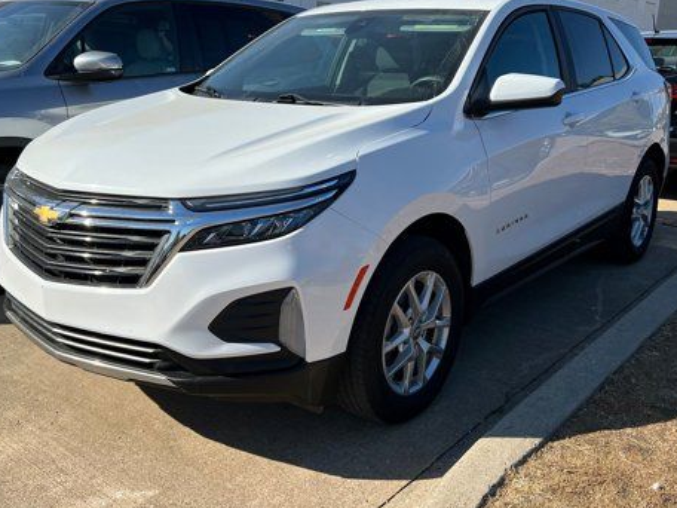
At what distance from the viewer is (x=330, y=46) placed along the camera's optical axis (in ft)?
13.8

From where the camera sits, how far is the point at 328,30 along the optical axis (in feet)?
14.3

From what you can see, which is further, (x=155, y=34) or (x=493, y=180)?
(x=155, y=34)

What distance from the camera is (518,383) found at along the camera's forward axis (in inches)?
150

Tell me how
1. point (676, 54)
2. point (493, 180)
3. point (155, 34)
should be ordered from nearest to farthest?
point (493, 180) → point (155, 34) → point (676, 54)

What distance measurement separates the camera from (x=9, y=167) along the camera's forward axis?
481 cm

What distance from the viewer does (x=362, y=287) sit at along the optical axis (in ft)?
9.51

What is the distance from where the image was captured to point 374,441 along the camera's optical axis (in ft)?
10.7

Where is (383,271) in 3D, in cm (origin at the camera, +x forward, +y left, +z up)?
(300, -18, -7)

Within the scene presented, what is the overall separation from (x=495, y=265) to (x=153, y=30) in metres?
3.39

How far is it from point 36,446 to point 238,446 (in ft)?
2.77

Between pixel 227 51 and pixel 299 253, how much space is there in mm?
3956

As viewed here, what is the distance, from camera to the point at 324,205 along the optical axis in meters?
2.77

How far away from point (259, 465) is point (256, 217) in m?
1.06

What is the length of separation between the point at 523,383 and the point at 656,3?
6747 centimetres

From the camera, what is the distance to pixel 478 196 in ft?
11.5

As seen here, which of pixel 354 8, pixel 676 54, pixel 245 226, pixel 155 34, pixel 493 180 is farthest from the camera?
pixel 676 54

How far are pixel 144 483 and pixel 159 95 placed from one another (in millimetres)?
2226

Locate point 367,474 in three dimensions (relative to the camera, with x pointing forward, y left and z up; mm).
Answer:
(3041, -115, -874)

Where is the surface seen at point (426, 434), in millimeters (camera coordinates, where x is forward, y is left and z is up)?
(3336, -384, -784)

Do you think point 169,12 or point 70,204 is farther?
point 169,12

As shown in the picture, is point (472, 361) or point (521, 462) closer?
point (521, 462)

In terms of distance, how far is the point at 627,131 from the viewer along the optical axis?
203 inches
